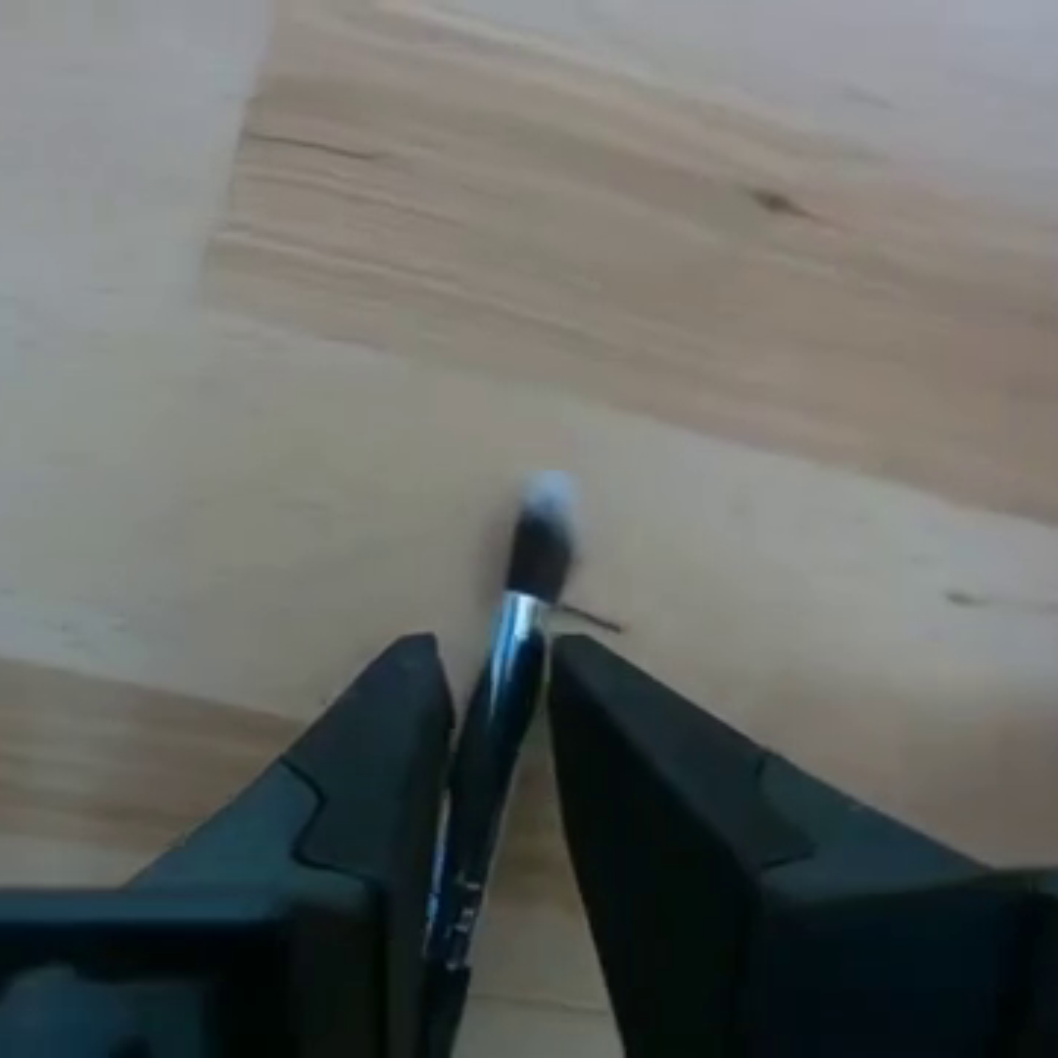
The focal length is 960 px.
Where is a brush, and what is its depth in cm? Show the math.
Pixel: (542, 559)
Endpoints: (428, 1002), (560, 475)
Size in pixels = √((560 - 428)² + (1002 - 475)²) = 543 px
Physical size ≈ 6.2 cm
Depth = focal length · physical size / size in pixels = 960 · 6.2 / 543 = 11.0 cm
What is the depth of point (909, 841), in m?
0.06
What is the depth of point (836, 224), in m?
0.13
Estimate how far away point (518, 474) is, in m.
0.12
